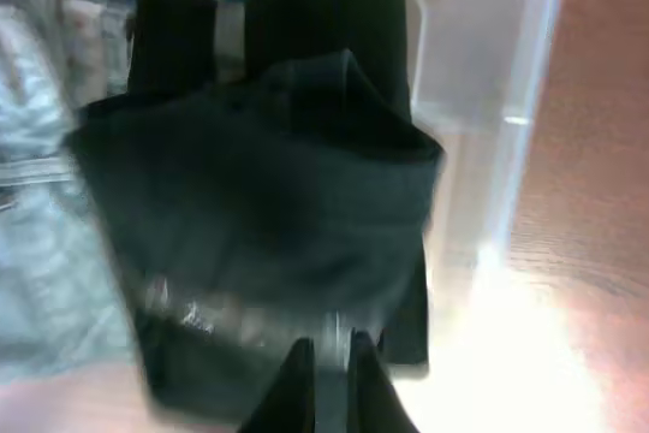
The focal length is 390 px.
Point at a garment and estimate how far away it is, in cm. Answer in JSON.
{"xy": [31, 322], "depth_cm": 20.4}
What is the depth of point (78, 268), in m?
0.196
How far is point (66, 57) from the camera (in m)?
0.179
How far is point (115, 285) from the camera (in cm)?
19.9
